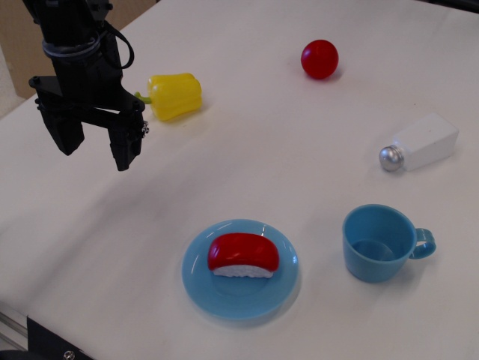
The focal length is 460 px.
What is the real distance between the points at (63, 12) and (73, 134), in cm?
12.9
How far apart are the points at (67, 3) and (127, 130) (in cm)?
10.1
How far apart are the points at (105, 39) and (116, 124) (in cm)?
6.3
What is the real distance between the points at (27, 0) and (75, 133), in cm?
13.0
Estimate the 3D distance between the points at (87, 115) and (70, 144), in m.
0.047
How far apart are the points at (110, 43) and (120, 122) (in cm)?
6.0
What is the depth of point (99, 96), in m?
0.351
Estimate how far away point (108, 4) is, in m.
0.330
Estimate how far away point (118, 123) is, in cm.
35.3
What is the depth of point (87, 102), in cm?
34.6
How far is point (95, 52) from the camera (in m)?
0.332
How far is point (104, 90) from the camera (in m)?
0.356
